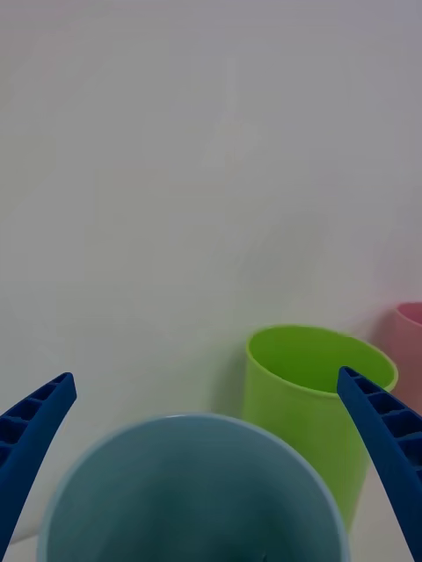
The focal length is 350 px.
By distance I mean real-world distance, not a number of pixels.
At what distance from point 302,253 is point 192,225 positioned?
169 mm

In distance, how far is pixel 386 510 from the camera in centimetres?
45.5

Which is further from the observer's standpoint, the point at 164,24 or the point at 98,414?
the point at 98,414

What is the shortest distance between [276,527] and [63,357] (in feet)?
0.82

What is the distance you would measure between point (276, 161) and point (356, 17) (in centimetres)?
19.3

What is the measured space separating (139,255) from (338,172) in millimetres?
285

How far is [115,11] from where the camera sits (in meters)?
0.30

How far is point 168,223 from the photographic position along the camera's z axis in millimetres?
368

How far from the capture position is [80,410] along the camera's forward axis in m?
0.38

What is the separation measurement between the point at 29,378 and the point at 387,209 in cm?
52.3

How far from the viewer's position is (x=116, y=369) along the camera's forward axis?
387 millimetres

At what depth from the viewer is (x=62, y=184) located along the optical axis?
1.032 ft

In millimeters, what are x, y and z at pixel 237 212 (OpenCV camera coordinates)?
(33, -81, 403)

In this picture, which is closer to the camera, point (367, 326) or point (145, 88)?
point (145, 88)

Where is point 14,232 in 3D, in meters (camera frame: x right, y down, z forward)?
(-0.175, -0.045, 0.308)

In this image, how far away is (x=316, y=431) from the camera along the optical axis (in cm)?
33.2

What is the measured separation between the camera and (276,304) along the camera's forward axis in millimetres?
468

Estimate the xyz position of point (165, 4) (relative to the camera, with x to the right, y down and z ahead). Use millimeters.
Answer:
(-40, -254, 312)

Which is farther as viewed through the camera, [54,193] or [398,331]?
[398,331]

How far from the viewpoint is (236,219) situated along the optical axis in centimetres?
40.4

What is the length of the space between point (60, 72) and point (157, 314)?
24.7 centimetres

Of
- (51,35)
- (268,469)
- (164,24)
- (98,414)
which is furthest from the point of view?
(98,414)

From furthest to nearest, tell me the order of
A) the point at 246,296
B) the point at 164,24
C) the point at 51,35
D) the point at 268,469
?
1. the point at 246,296
2. the point at 164,24
3. the point at 51,35
4. the point at 268,469
